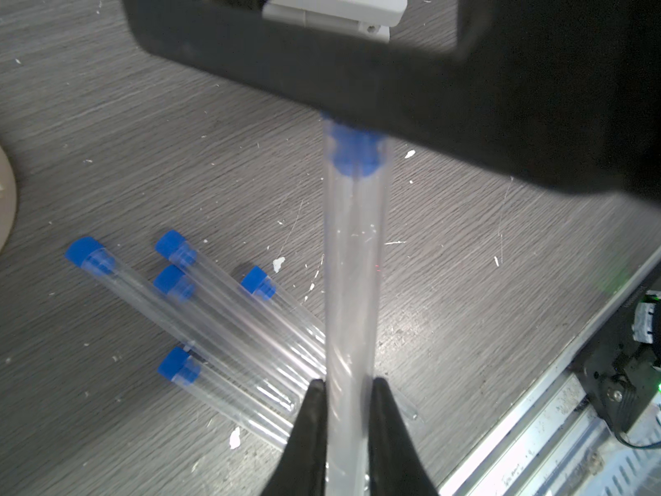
How far is the spot at pixel 417,211 located from the spot at pixel 257,330 (meters)? A rough figure will do. Tell me briefly.
Answer:
I get 0.15 meters.
Compute the depth of the spot at pixel 155,278 in camera coordinates. Use meters. A rough figure will do. Tell me briefly.
Answer:
0.17 meters, roughly.
How far is the spot at pixel 58,401 from me, looking through this camera (meters)? A rough figure will do. Tell me briefly.
Answer:
The spot at pixel 58,401 sits about 0.16 meters away.
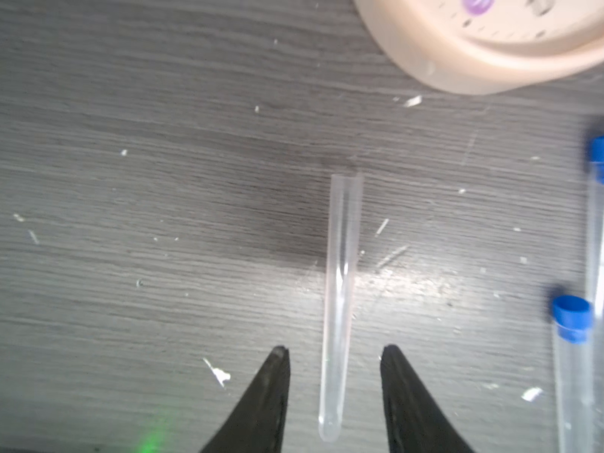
How far is the spot at pixel 126,227 located from the spot at pixel 50,248 (meters)? A rough figure will do. Tell me briefly.
Answer:
I get 0.04 meters.
Compute the depth of the spot at pixel 523,434 in camera coordinates. Use meters. A rough figure will do. Tell me briefly.
Answer:
0.15 meters, roughly.
How far is the spot at pixel 50,248 from me, looking through this camera (meters)? A rough figure will do. Tell me briefly.
Answer:
The spot at pixel 50,248 sits about 0.15 meters away.
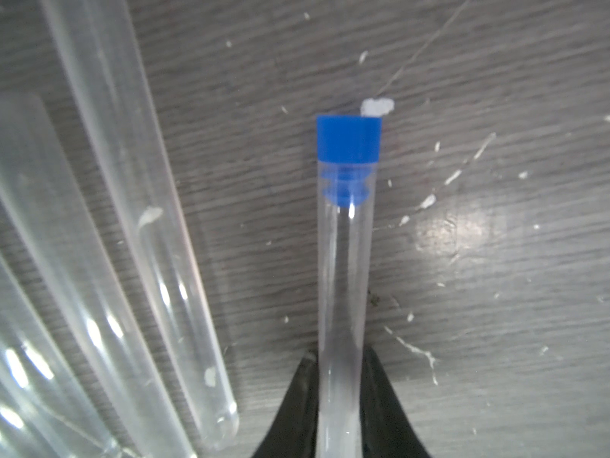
How far is the spot at pixel 316,58 located from the spot at pixel 215,152 (meters)? A rough figure will do. Tell me briefly.
Answer:
I get 0.04 meters.
Compute the depth of the spot at pixel 569,417 in camera coordinates. Use meters. A rough figure will do. Tell me briefly.
Answer:
0.09 meters, roughly.
How far is the spot at pixel 143,104 from me, looking through this camera (meters)? A rough figure will do. Tell me briefly.
Answer:
The spot at pixel 143,104 sits about 0.07 meters away.
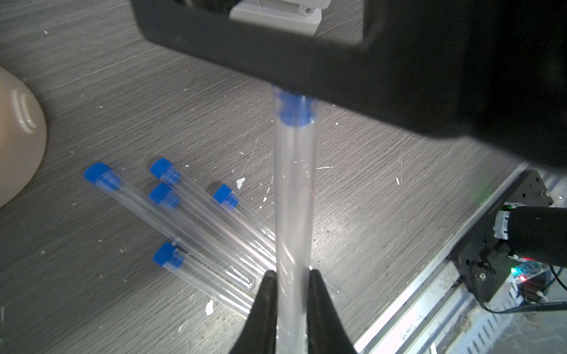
How far is the spot at pixel 93,160 located from the spot at pixel 241,127 (meters)? A rough figure will do. Tell me briefly.
Answer:
I get 0.12 meters.
Compute the depth of the spot at pixel 228,327 in camera coordinates. Use meters. A rough figure will do. Tell me briefly.
Answer:
0.18 meters, roughly.
How far is the spot at pixel 402,156 from me, looking through this camera (meters)? A rough figure will do. Tell me briefly.
Answer:
The spot at pixel 402,156 sits about 0.25 meters away.
